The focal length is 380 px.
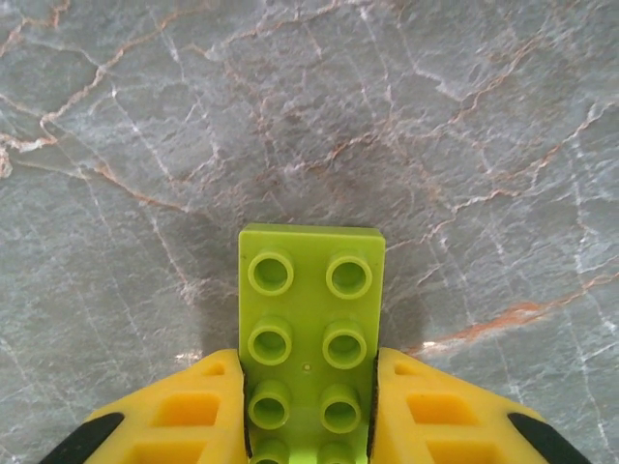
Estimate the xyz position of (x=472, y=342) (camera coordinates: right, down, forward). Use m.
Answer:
(0.041, 0.029, 0.096)

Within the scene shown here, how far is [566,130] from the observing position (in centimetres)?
8.6

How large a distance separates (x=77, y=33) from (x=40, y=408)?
9.5cm

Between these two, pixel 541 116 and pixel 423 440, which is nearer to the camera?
pixel 423 440

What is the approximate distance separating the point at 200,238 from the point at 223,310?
0.063 ft

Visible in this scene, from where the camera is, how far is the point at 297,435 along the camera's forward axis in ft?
0.287

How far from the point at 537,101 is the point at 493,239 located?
0.033 metres

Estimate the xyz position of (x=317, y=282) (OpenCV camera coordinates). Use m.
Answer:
(0.001, 0.012, 0.081)

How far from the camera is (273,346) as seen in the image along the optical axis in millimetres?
84

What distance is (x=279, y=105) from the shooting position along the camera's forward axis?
85 mm

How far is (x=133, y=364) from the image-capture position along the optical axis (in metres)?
0.098

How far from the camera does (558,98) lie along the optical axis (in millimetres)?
85

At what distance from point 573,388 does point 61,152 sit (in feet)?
0.464

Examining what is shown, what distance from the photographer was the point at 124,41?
82mm

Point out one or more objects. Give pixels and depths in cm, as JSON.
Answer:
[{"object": "table", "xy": [145, 145], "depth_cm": 8.7}, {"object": "lime brick", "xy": [309, 329], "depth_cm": 8.3}]

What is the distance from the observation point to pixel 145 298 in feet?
0.309

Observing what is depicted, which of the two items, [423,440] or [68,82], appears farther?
[68,82]
